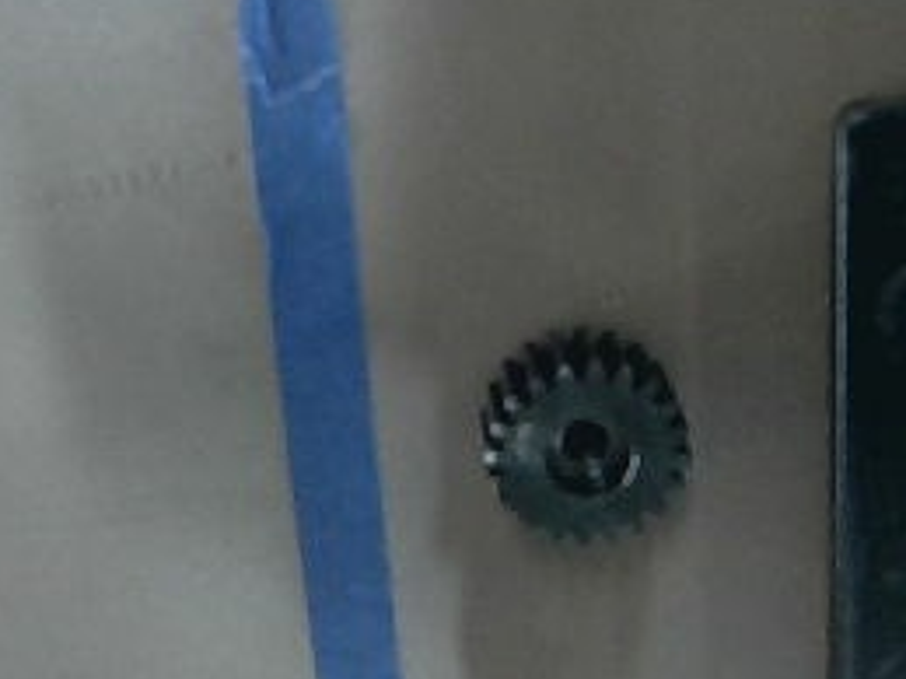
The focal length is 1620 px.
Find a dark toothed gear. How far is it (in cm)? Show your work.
Location: (589, 453)
Edges: (536, 341), (630, 529)
Apparent size = sqrt((630 - 536)^2 + (529 - 341)^2) = 210 px
Actual size: about 2.2 cm
Depth = focal length * actual size / apparent size = 1620 * 2.2 / 210 = 17.0 cm
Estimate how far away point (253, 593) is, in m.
0.186
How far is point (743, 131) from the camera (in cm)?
16.8
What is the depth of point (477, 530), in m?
0.184
